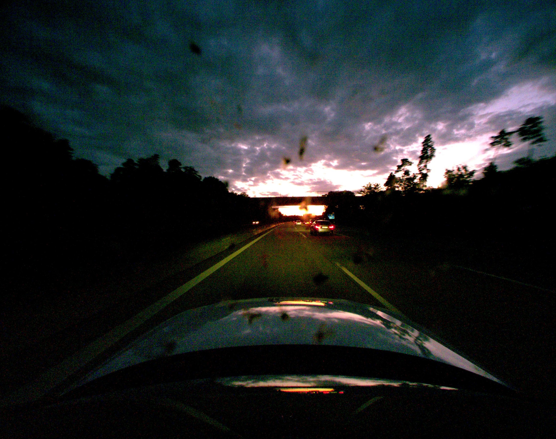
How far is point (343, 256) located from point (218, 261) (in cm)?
484

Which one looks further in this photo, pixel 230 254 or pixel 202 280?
pixel 230 254

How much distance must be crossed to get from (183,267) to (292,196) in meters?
38.3

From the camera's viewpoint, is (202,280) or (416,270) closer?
(202,280)

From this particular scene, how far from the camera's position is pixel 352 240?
14584mm

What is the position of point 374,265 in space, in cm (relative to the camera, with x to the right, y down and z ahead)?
(297, 149, 665)

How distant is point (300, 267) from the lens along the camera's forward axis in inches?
254

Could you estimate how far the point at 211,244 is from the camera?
30.8 feet

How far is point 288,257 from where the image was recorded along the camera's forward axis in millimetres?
8153

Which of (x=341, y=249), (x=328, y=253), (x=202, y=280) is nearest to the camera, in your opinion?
(x=202, y=280)

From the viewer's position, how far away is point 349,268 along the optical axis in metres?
6.29

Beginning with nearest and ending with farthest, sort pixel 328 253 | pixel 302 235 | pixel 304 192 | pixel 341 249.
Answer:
pixel 328 253
pixel 341 249
pixel 302 235
pixel 304 192

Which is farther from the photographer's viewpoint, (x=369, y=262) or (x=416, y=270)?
(x=369, y=262)

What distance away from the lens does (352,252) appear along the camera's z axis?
9412mm

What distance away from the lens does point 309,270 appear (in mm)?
6067

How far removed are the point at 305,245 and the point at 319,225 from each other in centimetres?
648

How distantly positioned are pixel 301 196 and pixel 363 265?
37.7 m

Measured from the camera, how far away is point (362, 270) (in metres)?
6.05

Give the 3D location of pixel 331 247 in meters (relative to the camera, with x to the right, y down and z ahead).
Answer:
(2.61, 1.53, 10.95)

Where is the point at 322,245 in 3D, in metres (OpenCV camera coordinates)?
(2.28, 1.51, 11.55)

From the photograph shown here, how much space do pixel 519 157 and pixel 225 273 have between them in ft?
217

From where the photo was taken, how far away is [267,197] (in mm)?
44029

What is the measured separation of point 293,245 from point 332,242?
299 centimetres
